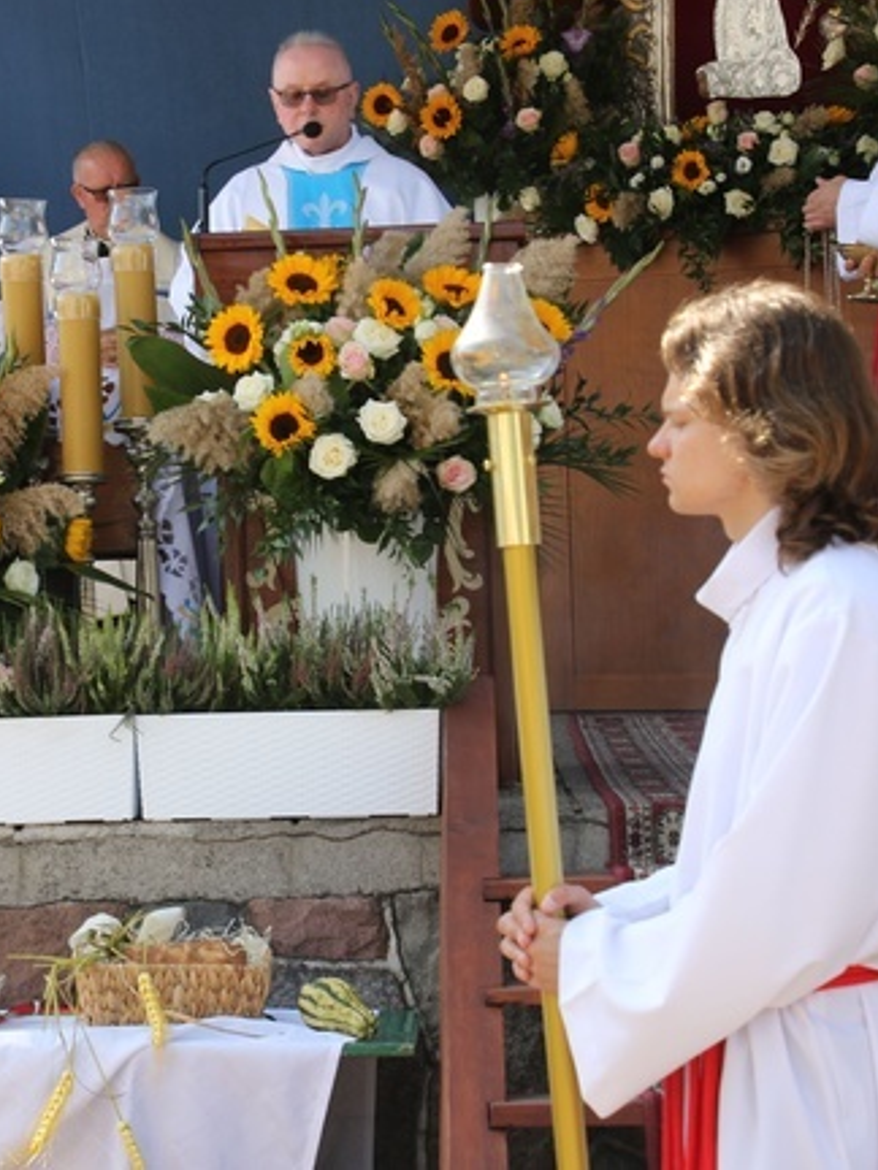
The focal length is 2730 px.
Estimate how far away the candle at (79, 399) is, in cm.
573.8
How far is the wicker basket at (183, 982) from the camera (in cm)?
480.5
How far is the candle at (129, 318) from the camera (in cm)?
578.5
